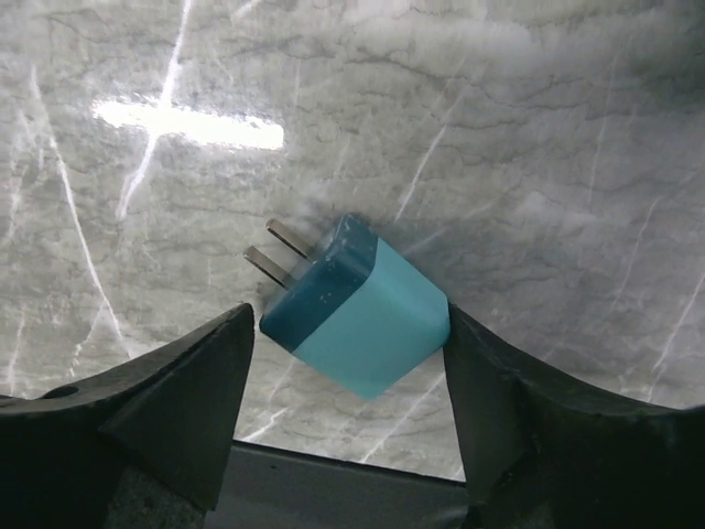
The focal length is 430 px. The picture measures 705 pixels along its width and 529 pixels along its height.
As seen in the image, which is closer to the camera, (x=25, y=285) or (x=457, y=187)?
(x=457, y=187)

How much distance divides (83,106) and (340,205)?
8.3 cm

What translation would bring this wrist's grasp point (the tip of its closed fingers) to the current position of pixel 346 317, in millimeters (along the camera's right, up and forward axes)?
(1, 3, -28)

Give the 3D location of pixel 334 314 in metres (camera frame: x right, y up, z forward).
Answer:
(-0.007, -0.015, 0.121)

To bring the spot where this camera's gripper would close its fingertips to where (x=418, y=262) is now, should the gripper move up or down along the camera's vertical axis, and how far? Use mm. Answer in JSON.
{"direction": "up", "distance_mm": 18}

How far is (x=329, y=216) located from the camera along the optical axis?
5.41 inches

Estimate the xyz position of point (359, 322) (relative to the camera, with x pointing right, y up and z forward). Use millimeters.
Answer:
(0, -17, 122)

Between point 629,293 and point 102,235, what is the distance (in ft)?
0.585

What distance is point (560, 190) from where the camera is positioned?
0.125 m

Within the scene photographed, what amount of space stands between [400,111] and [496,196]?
38 mm

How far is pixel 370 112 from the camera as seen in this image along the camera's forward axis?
12.1 cm

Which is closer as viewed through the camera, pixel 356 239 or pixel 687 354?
pixel 356 239

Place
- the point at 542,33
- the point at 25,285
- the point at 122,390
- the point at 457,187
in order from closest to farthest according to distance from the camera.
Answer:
1. the point at 122,390
2. the point at 542,33
3. the point at 457,187
4. the point at 25,285

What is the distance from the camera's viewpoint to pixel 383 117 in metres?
0.121

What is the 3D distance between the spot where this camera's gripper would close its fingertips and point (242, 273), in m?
0.039

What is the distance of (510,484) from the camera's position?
79 millimetres

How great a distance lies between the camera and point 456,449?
0.181 m

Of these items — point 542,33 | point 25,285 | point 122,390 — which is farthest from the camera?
point 25,285

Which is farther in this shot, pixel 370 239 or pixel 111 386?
pixel 370 239

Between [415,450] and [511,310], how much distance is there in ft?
0.261

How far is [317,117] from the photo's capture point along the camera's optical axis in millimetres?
123

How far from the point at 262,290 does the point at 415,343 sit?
59 mm

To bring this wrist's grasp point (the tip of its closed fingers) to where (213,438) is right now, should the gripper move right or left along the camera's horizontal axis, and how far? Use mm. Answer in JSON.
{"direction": "left", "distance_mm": 33}

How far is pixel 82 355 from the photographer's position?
181 mm

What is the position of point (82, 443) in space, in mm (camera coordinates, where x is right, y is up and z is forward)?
(-40, -26, 61)

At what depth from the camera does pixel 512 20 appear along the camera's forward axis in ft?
0.349

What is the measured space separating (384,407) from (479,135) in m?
0.111
